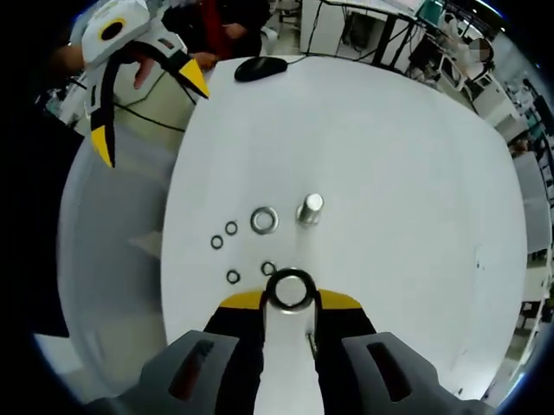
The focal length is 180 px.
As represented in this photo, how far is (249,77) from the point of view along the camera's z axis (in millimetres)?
281

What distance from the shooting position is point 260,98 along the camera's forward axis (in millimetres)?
279

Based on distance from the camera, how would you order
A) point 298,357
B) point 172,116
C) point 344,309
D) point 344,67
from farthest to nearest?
1. point 172,116
2. point 344,67
3. point 298,357
4. point 344,309

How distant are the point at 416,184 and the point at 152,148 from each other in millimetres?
424

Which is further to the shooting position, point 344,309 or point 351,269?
point 351,269

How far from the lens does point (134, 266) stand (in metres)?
0.199

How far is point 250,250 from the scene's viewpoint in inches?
8.80

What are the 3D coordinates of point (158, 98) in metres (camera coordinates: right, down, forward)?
(-1.238, -1.134, 1.249)

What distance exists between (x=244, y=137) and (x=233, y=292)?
221 mm

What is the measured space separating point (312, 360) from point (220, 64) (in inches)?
23.83

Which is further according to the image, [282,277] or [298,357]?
[298,357]

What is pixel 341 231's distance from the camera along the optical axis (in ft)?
0.740

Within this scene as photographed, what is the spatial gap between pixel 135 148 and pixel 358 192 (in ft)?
1.082

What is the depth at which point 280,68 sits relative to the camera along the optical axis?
0.936 feet

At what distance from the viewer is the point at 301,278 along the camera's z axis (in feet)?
0.413

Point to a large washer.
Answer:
(291, 290)

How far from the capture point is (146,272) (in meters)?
0.217

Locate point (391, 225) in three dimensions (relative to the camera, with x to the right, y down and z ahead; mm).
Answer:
(151, 19, 225)
